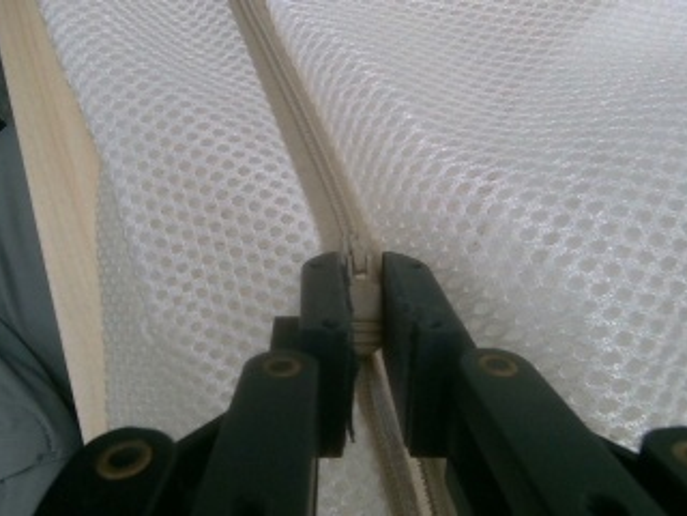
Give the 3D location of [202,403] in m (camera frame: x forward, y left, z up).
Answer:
(0.093, 0.029, -0.029)

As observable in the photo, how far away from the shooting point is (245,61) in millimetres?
135

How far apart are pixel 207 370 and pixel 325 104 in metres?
0.07

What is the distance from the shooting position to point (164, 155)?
10.6 cm

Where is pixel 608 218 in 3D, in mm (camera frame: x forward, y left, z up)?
(114, -62, 9)

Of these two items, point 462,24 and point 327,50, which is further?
point 462,24

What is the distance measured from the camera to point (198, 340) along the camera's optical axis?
95mm

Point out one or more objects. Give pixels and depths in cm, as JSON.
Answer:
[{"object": "zipper tape", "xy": [293, 119], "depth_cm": 12.0}]

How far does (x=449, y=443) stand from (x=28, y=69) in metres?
0.19

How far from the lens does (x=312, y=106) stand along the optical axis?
4.87 inches

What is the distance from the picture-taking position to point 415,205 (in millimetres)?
103

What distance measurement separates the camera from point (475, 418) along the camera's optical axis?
2.44 inches

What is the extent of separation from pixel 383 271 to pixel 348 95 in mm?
52

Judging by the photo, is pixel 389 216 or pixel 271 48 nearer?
pixel 389 216

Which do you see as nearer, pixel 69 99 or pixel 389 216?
pixel 389 216

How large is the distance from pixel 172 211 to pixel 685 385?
0.12 meters

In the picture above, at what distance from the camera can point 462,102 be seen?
0.15m

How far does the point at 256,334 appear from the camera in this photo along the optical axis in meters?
0.10
